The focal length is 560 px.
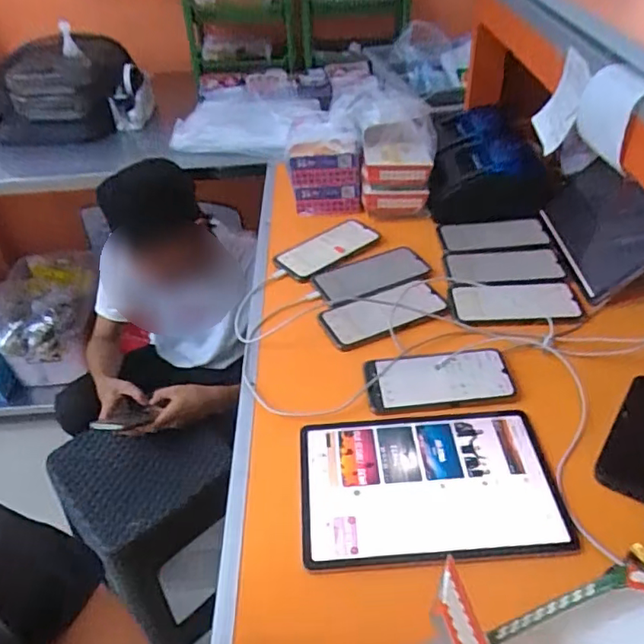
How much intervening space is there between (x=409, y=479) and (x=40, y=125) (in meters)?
1.164

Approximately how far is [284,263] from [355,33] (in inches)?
34.58

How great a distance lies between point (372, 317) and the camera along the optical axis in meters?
0.747

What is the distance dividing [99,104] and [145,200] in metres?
0.328

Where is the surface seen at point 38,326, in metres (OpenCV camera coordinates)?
(-0.726, 0.013, 1.424)

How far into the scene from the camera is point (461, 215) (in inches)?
35.82

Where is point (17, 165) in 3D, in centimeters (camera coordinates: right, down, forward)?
(-70.3, -36.1, 128.5)

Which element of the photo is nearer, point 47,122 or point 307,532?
point 307,532

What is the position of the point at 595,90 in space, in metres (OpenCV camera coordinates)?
(0.263, -0.222, 0.534)

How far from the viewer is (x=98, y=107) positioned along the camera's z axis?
4.044 ft

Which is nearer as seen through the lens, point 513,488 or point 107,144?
point 513,488

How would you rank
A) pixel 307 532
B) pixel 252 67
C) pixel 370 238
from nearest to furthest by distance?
pixel 307 532 → pixel 370 238 → pixel 252 67

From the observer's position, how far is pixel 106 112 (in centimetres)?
124.4

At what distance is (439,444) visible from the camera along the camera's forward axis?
0.591 m

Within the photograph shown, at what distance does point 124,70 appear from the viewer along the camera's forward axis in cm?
130.2

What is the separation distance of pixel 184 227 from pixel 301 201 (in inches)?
10.88

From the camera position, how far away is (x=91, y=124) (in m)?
1.250

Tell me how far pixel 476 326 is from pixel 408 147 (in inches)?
14.52

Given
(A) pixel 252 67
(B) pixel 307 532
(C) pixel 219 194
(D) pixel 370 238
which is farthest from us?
(A) pixel 252 67

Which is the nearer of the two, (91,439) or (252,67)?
(91,439)

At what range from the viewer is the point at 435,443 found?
595 mm

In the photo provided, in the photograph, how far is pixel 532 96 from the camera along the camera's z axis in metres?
0.885

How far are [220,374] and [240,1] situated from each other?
2.749ft
